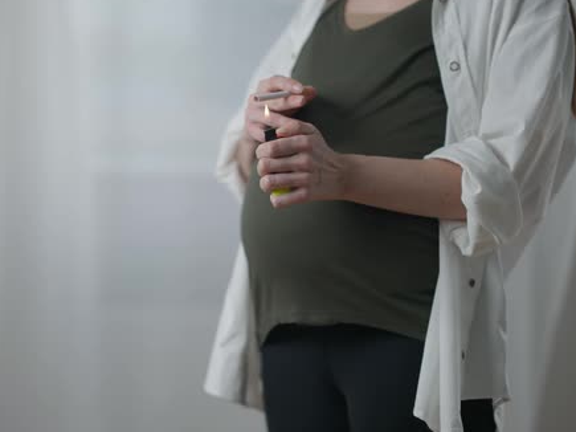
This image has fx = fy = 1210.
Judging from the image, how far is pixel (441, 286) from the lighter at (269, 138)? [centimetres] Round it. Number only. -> 29
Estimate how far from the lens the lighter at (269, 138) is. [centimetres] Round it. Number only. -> 152
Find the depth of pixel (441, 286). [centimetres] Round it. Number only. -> 152
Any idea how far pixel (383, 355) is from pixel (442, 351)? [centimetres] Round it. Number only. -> 8
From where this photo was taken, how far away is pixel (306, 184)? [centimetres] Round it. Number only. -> 147
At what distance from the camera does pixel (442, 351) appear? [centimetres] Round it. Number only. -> 149
